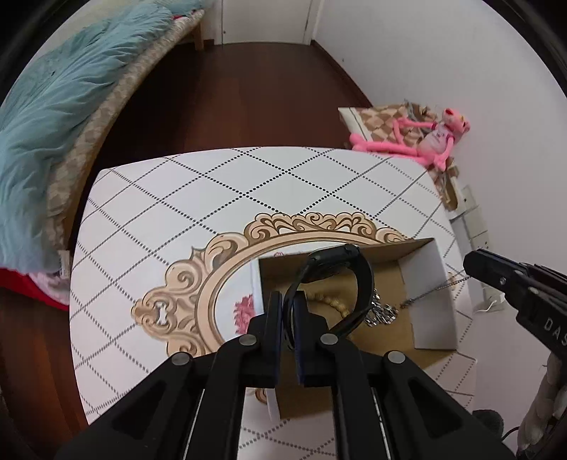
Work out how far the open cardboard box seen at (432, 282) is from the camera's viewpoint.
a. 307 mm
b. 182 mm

b

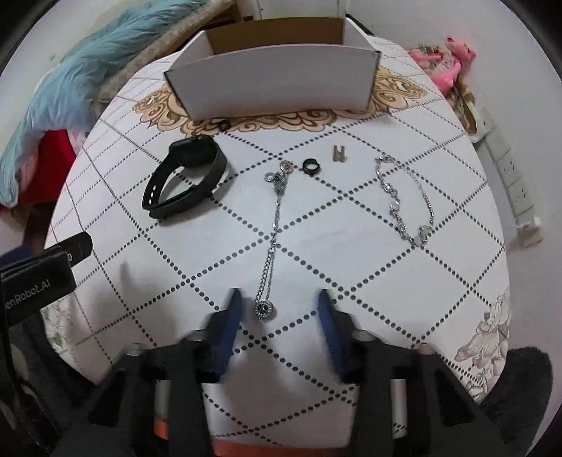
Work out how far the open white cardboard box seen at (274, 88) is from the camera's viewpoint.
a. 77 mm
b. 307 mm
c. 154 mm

c

